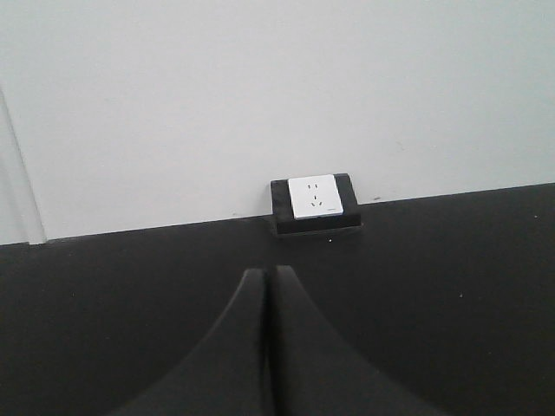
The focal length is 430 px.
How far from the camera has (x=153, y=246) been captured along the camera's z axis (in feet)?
2.391

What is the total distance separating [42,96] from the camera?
69.9 cm

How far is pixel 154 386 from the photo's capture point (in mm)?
65

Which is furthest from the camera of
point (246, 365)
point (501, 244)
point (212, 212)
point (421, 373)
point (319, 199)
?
point (212, 212)

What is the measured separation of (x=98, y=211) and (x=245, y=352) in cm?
77.3

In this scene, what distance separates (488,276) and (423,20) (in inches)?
16.67

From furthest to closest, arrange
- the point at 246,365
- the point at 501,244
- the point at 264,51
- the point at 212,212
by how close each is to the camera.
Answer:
the point at 212,212, the point at 264,51, the point at 501,244, the point at 246,365

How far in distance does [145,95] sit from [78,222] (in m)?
0.269

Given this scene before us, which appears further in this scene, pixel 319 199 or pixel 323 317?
pixel 319 199

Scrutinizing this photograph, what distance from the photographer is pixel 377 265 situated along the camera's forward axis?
0.621m

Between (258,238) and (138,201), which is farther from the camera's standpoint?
(138,201)

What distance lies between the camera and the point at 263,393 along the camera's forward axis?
0.072 metres

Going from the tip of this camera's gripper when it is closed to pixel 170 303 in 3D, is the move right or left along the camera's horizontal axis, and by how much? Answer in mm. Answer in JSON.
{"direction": "left", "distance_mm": 131}

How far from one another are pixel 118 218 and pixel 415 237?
20.71 inches

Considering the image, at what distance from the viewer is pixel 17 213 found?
29.93 inches

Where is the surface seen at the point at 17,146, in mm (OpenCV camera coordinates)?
(-420, -68, 721)

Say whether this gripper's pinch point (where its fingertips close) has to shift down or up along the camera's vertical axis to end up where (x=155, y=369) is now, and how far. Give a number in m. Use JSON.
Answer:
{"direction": "down", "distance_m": 0.167}

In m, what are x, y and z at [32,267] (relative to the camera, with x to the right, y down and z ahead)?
(-0.381, 0.129, 0.695)

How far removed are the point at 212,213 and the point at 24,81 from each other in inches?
14.91

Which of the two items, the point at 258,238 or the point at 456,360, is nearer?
the point at 456,360

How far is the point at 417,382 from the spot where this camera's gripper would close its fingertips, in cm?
36.7

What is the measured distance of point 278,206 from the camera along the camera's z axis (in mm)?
754

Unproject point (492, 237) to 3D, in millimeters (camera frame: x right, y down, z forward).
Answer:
(349, 77, 671)

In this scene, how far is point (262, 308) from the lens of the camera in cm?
9.4

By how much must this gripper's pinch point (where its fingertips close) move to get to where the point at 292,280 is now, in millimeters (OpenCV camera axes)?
(6, -7, -15)

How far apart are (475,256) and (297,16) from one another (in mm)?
459

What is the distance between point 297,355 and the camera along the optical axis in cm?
7.4
